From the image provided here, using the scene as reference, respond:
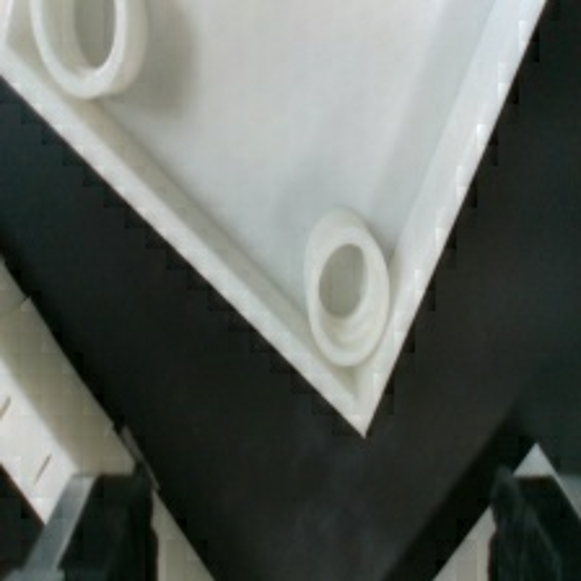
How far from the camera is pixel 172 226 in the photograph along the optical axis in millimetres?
150

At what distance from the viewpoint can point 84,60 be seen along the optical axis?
16.0 centimetres

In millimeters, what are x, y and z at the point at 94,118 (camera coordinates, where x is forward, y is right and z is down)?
(153, -75, -35)

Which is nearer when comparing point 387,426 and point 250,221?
point 250,221

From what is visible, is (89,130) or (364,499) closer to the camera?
(89,130)

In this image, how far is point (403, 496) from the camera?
209 millimetres

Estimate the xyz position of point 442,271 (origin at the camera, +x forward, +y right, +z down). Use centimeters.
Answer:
(19.0, 6.8, -0.4)

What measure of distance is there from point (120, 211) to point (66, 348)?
0.149 feet

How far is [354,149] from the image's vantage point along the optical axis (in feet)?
0.575

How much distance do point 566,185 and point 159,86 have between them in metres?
0.181

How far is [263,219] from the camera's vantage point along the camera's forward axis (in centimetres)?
17.8

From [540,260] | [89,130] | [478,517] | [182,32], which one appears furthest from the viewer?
[478,517]

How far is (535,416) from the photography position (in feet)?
0.672

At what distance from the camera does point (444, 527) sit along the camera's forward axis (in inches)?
8.38

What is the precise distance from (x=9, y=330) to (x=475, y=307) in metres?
0.204

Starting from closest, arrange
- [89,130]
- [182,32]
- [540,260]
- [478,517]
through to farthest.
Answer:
[89,130], [182,32], [540,260], [478,517]

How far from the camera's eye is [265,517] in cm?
20.6

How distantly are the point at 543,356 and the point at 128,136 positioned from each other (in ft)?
0.653

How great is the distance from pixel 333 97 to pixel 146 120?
0.254 ft

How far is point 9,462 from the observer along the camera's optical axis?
0.168 meters

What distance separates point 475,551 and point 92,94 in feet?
0.685

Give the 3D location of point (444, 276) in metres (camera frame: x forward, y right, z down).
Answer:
(0.190, 0.070, -0.003)
